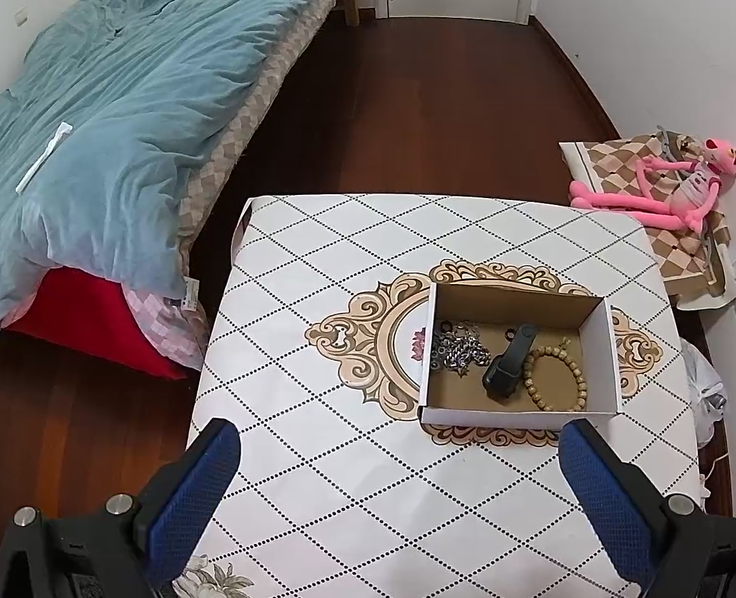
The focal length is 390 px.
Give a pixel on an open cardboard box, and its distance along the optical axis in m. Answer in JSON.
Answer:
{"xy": [605, 350], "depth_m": 0.321}

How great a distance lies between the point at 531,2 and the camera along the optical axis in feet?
5.53

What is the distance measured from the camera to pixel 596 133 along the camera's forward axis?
125.2 cm

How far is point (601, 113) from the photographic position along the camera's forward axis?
121.4 cm

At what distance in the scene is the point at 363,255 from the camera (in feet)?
1.54

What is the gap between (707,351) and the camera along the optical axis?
692 millimetres

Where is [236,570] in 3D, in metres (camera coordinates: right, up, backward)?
(-0.135, -0.263, -0.300)

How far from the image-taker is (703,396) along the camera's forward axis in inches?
21.88

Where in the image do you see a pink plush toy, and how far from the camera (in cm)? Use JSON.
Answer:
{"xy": [675, 188], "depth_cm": 73.1}

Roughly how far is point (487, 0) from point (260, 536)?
258.4cm

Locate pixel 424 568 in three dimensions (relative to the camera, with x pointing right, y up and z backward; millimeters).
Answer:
(47, -245, -291)

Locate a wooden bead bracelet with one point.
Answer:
(555,377)

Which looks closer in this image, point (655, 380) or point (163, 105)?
point (655, 380)

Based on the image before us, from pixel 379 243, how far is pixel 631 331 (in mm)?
327

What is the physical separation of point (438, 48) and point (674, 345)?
6.077ft

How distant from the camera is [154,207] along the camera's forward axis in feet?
1.46

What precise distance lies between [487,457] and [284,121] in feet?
4.63

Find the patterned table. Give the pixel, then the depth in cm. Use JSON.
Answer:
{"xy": [395, 512], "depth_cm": 32.2}

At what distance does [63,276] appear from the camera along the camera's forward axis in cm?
48.3

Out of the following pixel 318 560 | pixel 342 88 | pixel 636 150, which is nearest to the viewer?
pixel 318 560

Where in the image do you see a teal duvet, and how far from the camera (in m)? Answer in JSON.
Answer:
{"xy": [108, 143], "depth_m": 0.416}

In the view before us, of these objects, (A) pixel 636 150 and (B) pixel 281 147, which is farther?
(B) pixel 281 147

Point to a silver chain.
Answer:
[456, 350]
